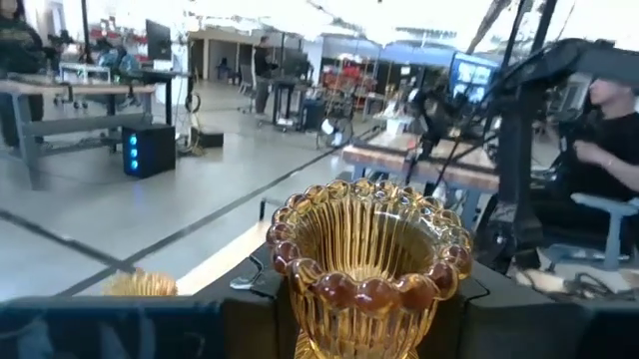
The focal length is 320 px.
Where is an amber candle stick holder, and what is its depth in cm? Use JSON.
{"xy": [369, 243], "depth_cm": 9.5}
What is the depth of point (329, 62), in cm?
495.5
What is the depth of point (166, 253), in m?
2.195
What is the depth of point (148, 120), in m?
3.509
